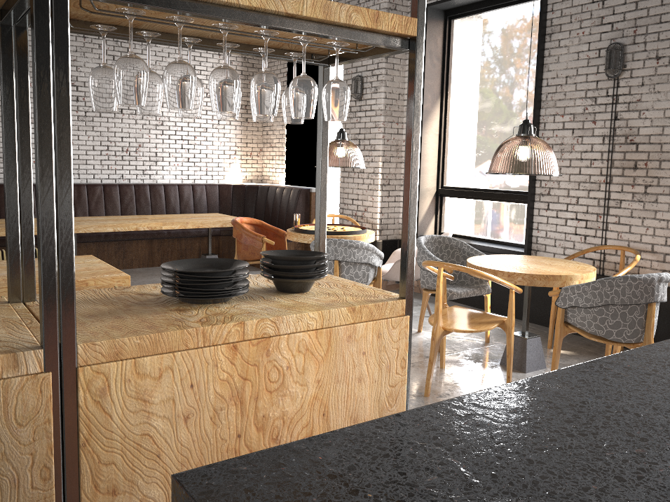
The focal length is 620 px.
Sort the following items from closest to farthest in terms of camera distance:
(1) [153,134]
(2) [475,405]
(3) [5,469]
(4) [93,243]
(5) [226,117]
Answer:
(2) [475,405], (3) [5,469], (5) [226,117], (4) [93,243], (1) [153,134]

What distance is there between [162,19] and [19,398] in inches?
43.6

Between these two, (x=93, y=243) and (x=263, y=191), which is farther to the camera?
(x=263, y=191)

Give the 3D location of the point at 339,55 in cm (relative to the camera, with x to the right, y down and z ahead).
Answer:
(2, -80, 252)

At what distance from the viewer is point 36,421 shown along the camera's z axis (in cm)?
159

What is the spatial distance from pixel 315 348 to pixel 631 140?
14.1ft

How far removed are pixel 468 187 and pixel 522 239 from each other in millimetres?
911

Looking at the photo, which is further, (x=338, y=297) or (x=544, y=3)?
(x=544, y=3)

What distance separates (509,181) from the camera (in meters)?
6.70

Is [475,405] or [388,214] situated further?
[388,214]

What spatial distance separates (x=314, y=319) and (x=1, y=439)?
945 millimetres

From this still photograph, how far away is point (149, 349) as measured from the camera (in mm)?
1738

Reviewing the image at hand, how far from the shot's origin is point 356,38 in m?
2.04

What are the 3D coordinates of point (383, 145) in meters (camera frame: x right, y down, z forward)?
(0.58, -1.26, 7.44)

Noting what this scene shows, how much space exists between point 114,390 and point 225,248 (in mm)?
7654

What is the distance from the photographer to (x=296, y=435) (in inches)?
81.3

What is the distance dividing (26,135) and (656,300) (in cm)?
355

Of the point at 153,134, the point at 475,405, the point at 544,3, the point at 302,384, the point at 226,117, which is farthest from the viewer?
the point at 153,134

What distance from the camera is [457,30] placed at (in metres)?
7.16

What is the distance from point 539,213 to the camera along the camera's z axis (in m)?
6.06

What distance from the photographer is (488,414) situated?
1149mm

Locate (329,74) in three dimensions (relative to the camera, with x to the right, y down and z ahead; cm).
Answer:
(-3, -75, 263)

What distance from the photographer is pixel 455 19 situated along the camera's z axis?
7178 mm
